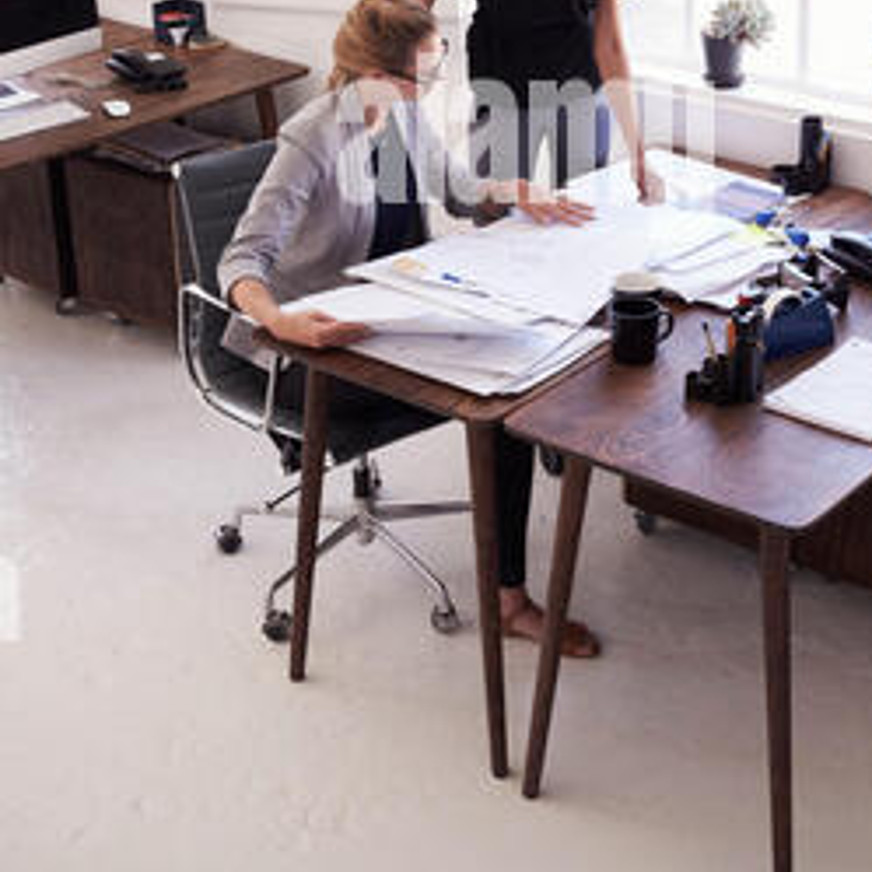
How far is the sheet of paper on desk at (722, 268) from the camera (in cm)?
374.4
